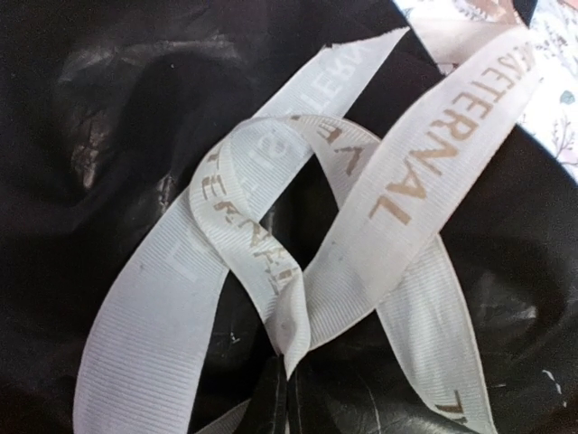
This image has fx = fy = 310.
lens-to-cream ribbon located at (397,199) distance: 0.08m
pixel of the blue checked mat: not in view
